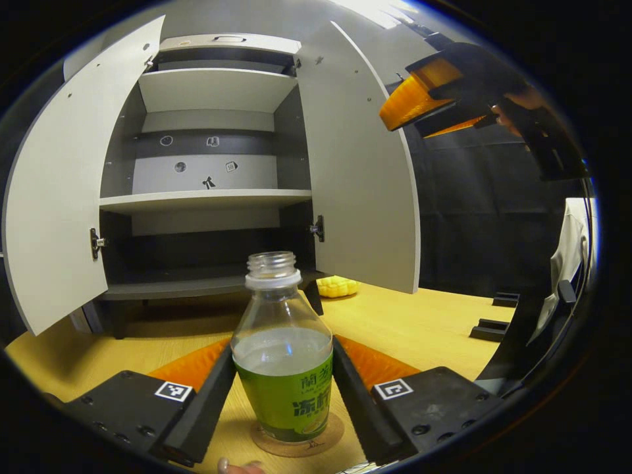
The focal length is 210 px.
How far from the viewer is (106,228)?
0.914 feet

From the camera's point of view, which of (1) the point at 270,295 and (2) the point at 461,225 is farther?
(2) the point at 461,225

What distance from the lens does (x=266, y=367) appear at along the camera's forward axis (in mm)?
90

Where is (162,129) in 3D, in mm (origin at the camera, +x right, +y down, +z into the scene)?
(-513, -441, 500)

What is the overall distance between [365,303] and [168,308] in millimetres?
606

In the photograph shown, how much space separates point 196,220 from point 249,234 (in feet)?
0.581

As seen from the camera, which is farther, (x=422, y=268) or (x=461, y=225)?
(x=422, y=268)

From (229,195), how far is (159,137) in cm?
48.4

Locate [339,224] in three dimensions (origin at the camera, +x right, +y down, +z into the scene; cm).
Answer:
(4.6, -2.8, 40.8)

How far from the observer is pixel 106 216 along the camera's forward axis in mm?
276

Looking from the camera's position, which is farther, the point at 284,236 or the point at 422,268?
the point at 422,268

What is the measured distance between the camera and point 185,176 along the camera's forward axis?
0.565 metres

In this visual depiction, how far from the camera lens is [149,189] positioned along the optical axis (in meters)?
0.504

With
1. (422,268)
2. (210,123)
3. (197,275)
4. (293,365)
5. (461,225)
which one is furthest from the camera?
(422,268)

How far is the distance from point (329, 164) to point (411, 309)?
468 millimetres

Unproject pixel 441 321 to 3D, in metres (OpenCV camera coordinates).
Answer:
(0.317, 0.227, 0.412)

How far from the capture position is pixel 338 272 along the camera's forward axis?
0.419 meters

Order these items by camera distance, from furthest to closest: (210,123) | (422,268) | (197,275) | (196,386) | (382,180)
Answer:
(422,268) > (210,123) > (197,275) > (382,180) > (196,386)

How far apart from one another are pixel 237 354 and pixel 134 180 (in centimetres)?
71.4

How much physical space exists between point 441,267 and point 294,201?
860mm

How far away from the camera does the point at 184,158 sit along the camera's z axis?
555 millimetres

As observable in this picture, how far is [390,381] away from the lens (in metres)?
0.075

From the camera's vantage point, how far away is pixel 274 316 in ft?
0.339
